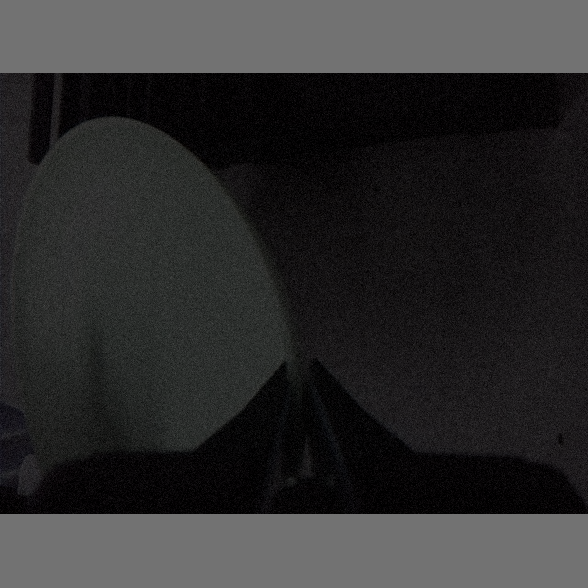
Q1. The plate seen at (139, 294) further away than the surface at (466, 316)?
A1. No

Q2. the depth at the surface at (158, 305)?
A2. 19.2 cm

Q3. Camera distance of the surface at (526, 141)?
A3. 21.6 cm

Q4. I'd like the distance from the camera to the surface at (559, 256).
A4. 20.5 cm

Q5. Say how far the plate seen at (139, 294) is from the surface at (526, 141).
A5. 21.1 cm

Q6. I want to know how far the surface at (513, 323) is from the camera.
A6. 21.6 cm

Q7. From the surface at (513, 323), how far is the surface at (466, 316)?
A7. 2.3 cm

